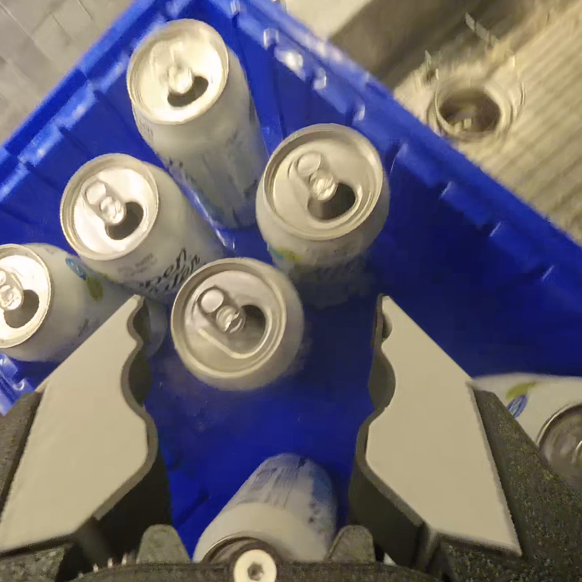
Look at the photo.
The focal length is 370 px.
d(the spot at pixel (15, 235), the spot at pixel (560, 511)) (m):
0.318
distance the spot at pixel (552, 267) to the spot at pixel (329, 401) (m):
0.157
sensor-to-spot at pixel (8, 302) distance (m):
0.183
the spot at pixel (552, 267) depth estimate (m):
0.190
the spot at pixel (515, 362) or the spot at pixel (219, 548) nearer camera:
spot at pixel (219, 548)
